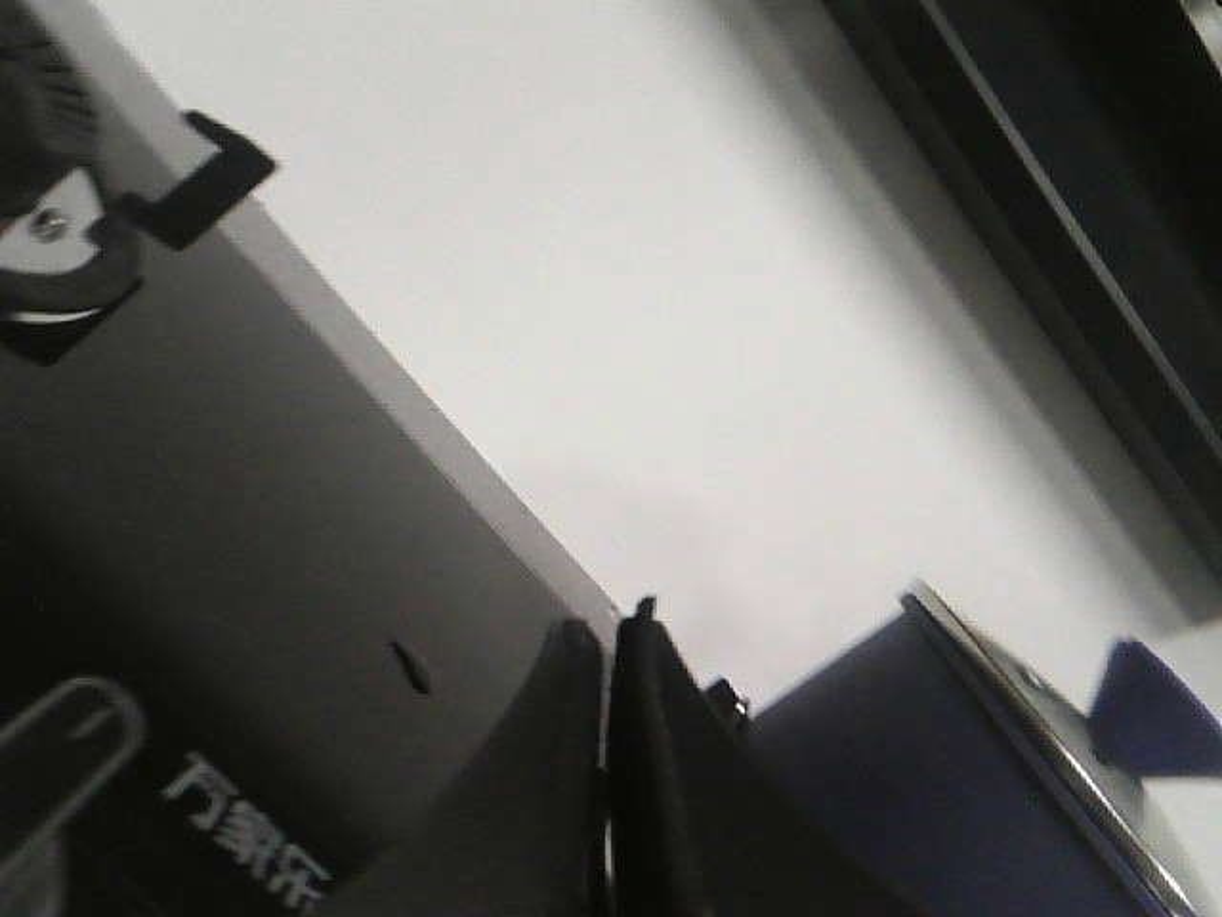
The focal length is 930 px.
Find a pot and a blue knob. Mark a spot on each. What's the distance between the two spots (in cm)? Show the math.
Pot: pixel (995, 801), depth ≈ 27.5 cm
Blue knob: pixel (1152, 726), depth ≈ 31.6 cm
Difference in the image plane ≈ 7.0 cm
Depth difference = 31.6 − 27.5 = 4.1 cm
Straight-line distance = √(difference in the image plane² + depth difference²) = √(7.0² + 4.1²) = 8.1 cm
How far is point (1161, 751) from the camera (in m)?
0.31
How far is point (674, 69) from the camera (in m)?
0.53
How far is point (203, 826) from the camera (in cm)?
20.7
